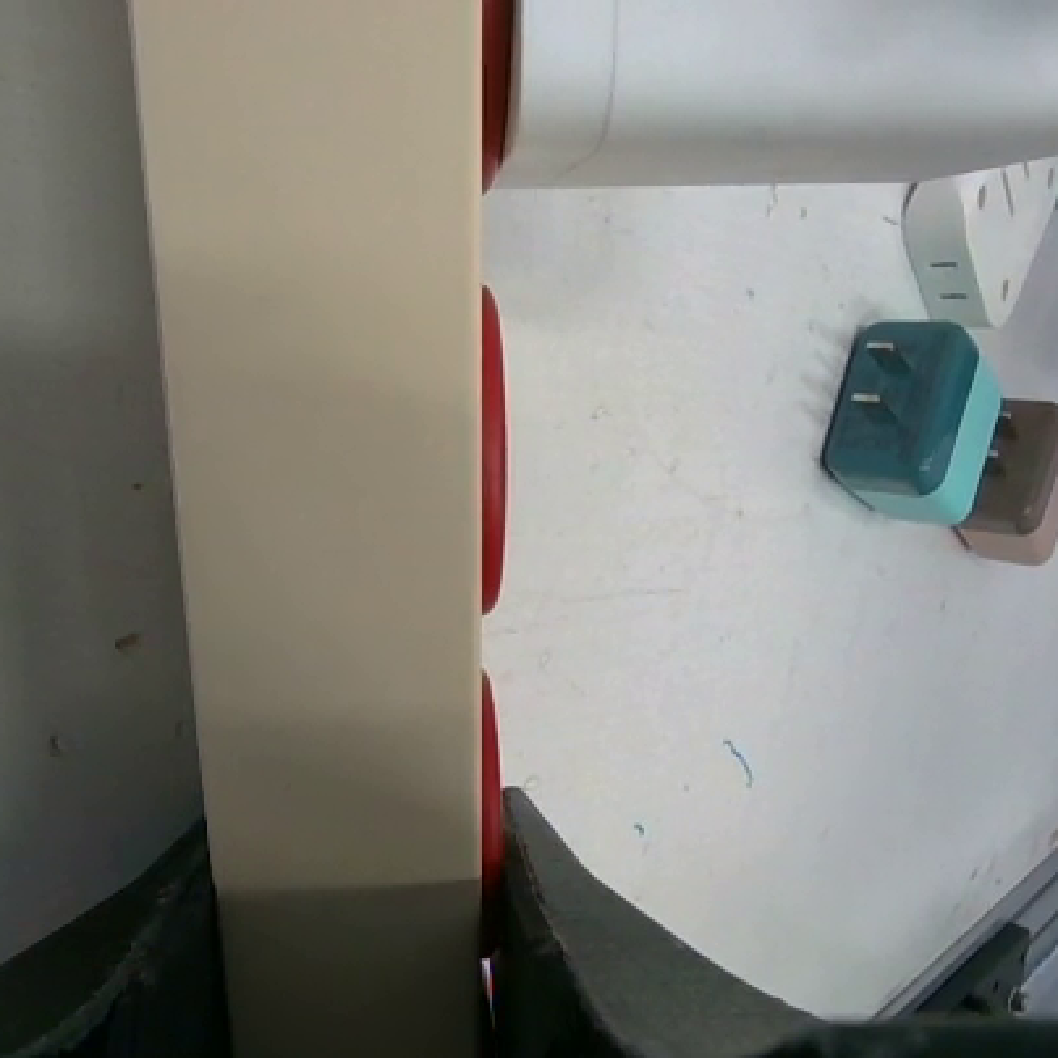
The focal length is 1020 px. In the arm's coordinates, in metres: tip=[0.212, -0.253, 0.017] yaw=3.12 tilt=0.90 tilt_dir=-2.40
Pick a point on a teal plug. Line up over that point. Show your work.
Teal plug: pixel (915, 425)
Spot straight below the gripper: (310, 772)
Offset right in the picture ≈ 0.170 m
Offset up in the picture ≈ 0.048 m
Picture right, in the arm's axes = (cos(yaw), sin(yaw)) = (cos(3.12), sin(3.12)) = (-1.000, 0.022)
Picture up, in the arm's axes = (-sin(yaw), cos(yaw)) = (-0.022, -1.000)
Move = offset right × picture right + offset up × picture up = 0.170 × (-1.000, 0.022) + 0.048 × (-0.022, -1.000) = (-0.171, -0.044) m
Goal = tip + move = (0.212, -0.253) + (-0.171, -0.044) = (0.041, -0.297) m
Distance to move = √((-0.171)² + (-0.044)²) = 0.177 m
Lined up before moving (within 0.02 m)? 0.177 ≥ 0.02, so no
